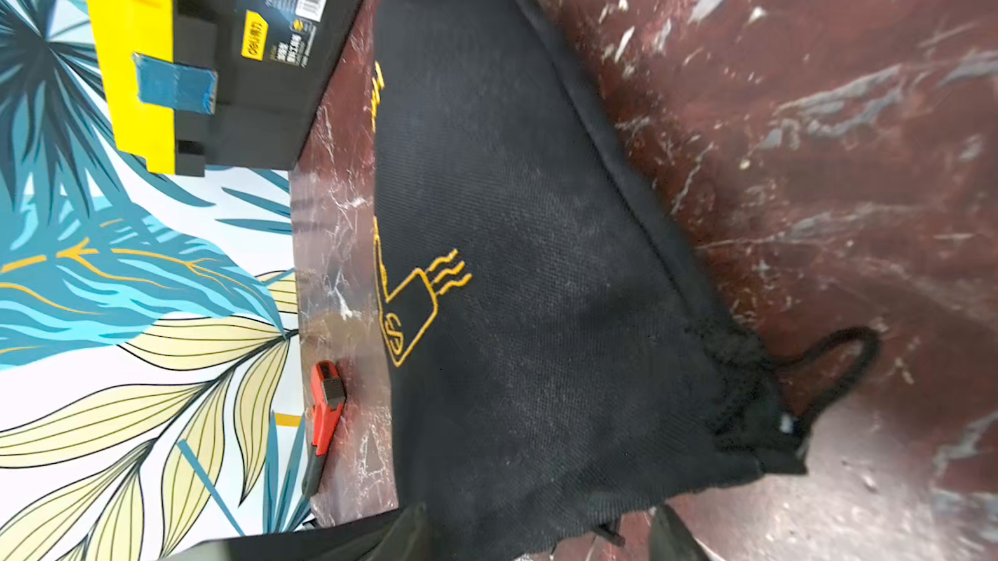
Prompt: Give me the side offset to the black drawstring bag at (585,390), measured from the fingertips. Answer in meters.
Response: It comes to 0.015 m right.

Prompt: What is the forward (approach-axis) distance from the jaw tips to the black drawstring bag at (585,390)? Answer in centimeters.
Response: Around 4.3 cm to go.

